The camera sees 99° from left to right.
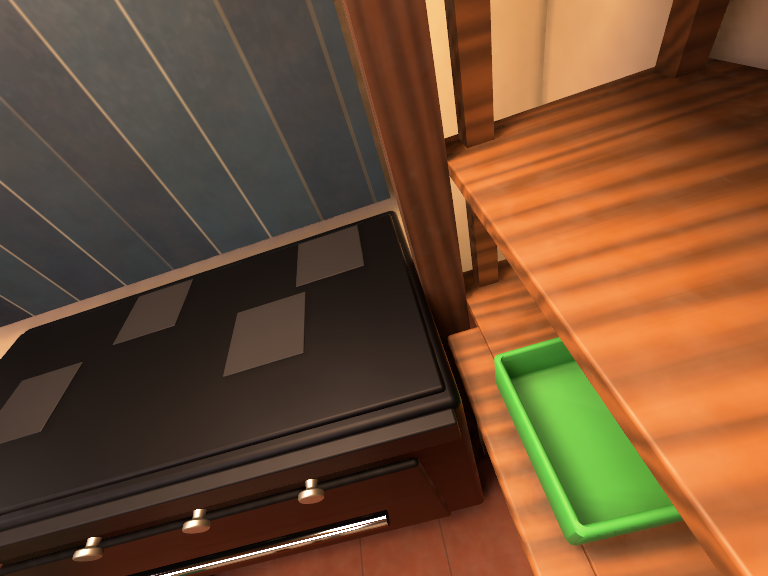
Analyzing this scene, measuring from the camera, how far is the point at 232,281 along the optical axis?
3.302ft

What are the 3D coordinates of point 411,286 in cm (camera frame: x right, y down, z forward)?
(6.7, -0.4, 78.9)

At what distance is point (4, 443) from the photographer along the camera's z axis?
796mm

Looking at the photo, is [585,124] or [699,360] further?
[585,124]

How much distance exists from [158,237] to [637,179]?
143.3 cm

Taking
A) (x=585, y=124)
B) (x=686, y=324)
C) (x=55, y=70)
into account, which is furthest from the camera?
(x=55, y=70)

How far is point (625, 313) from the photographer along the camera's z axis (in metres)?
0.299

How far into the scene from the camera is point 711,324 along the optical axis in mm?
273

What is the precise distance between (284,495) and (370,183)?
99.4 centimetres

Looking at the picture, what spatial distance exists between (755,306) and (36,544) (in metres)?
1.181

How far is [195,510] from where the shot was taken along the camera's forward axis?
59.2 cm

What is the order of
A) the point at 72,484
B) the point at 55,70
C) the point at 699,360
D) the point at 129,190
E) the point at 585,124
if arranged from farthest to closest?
the point at 129,190 > the point at 55,70 > the point at 72,484 > the point at 585,124 > the point at 699,360

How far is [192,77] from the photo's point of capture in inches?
36.01

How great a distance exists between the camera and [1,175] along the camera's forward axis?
100.9 cm

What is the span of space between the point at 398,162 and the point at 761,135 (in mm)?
478

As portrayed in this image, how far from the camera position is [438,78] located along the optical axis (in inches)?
41.15

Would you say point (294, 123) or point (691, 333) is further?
point (294, 123)

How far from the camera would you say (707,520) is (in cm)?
19.7

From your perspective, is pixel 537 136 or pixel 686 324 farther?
pixel 537 136

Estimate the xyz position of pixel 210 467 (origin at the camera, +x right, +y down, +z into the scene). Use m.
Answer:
(-0.332, 0.344, 0.623)

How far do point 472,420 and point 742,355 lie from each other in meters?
1.241

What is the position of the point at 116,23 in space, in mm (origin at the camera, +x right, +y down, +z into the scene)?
(-672, -664, 817)

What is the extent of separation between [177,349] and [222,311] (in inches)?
5.67
